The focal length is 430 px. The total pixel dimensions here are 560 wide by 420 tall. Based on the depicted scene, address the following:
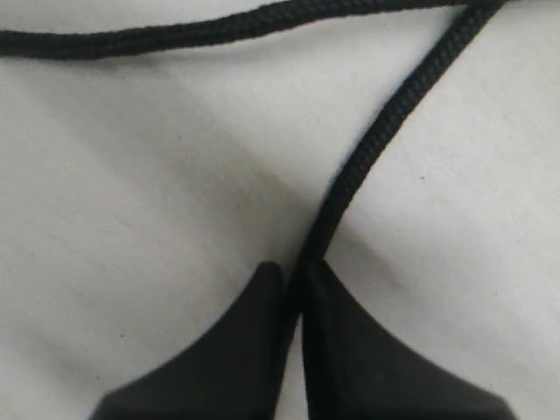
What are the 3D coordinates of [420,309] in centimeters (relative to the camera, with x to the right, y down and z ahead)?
(4.3, 3.6, 13.1)

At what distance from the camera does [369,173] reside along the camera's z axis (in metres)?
0.127

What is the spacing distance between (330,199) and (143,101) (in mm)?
62

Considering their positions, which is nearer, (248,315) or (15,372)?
(248,315)

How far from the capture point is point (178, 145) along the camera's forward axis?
127 millimetres

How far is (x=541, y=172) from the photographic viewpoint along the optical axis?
4.92 inches

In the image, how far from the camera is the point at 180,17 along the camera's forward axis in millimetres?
123

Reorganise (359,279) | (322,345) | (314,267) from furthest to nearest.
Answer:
(359,279) → (314,267) → (322,345)

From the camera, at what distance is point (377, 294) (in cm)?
13.1

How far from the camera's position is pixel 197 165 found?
12.8 centimetres

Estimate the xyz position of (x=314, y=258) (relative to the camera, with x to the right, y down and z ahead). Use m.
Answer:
(0.011, 0.020, 0.127)

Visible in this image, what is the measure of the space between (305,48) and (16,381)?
13.7 cm

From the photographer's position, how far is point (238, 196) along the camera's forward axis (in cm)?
12.9

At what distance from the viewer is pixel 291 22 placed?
0.367 ft

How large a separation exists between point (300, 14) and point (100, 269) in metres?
0.094

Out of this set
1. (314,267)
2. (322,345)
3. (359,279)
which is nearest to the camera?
(322,345)

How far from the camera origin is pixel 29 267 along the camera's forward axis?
133 mm

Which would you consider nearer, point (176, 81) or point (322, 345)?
point (322, 345)

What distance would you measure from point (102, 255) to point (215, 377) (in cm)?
8.4

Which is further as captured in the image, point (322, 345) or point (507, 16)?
point (507, 16)

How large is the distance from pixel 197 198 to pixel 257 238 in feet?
0.072

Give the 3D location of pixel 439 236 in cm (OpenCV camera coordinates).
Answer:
(4.8, 1.3, 12.8)
